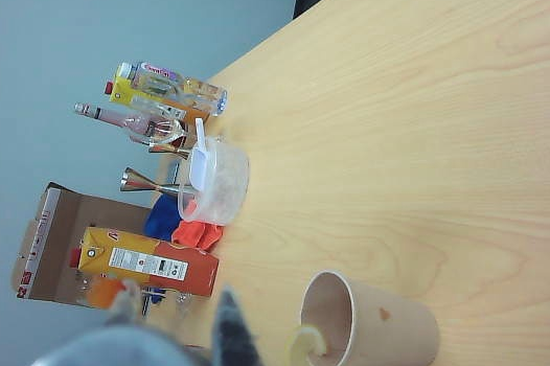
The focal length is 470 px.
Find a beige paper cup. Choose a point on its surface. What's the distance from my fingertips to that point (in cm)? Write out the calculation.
Where the fingertips would meet: at (179, 301), depth ≈ 9.6 cm
Beige paper cup: at (374, 329), depth ≈ 35.7 cm
Forward = object depth - fingertip depth = 35.7 - 9.6 = 26.1 cm
Right of the fingertips ≈ 12.2 cm
Down from the fingertips ≈ 12.2 cm
Straight-line distance = √(forward² + right² + down²) = √(26.1² + 12.2² + 12.2²) = 31.3 cm
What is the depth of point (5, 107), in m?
1.78
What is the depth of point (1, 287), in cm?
167.5
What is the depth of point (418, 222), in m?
0.44
